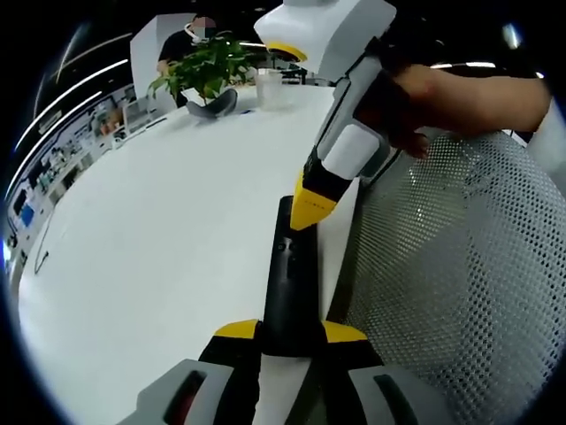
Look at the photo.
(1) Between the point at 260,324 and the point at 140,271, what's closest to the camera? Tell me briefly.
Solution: The point at 260,324 is closer.
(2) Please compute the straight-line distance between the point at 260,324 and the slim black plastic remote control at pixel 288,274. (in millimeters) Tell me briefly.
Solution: My estimate is 46 mm.
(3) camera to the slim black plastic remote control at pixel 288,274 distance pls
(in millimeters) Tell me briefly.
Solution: Depth: 138 mm.
